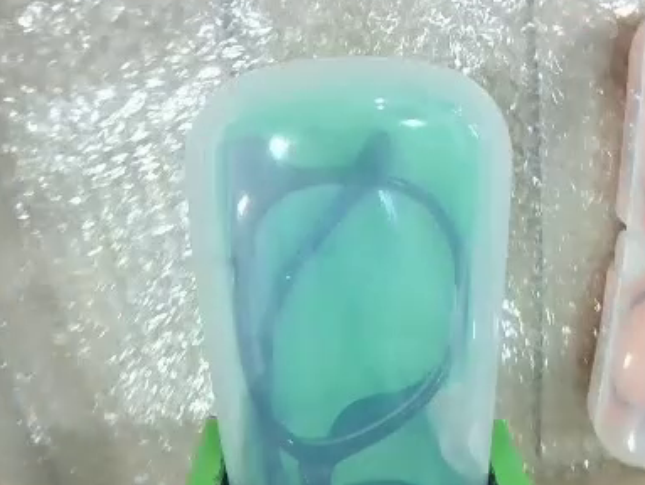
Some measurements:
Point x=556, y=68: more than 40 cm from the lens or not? no
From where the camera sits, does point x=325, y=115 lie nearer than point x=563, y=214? yes
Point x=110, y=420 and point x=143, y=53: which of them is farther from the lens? point x=110, y=420
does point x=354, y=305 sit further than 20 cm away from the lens no
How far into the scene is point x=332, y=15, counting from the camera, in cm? 17.8 cm
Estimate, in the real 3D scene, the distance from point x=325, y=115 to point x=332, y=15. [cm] 9.1 cm
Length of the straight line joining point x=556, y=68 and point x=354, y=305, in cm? 11.9 cm
